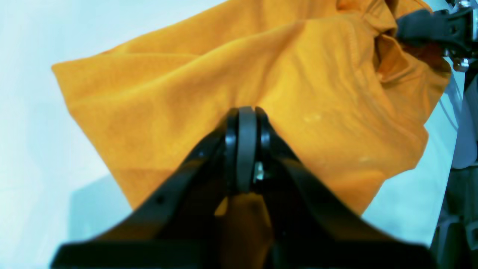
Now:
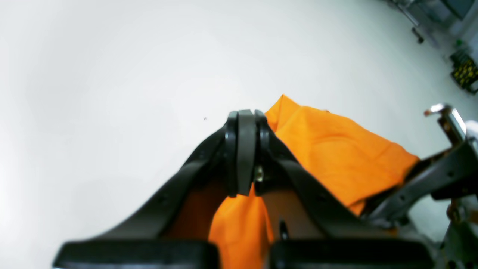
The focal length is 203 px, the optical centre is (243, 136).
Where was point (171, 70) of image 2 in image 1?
out of view
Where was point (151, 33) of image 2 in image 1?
out of view
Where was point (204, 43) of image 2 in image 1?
out of view
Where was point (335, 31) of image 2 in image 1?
out of view
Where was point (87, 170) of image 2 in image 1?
out of view
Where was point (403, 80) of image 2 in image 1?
out of view
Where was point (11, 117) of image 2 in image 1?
out of view
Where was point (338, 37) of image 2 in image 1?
out of view
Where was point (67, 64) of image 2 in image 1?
out of view
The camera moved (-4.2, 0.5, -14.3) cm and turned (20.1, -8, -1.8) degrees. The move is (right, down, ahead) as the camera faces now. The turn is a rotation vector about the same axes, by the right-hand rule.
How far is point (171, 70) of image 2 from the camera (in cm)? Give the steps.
Same point in image 1: out of view, so can't triangulate
Depth by eye ≈ 24.4 cm
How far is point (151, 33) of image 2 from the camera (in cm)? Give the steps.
Same point in image 1: out of view, so can't triangulate
Depth by eye ≈ 26.0 cm
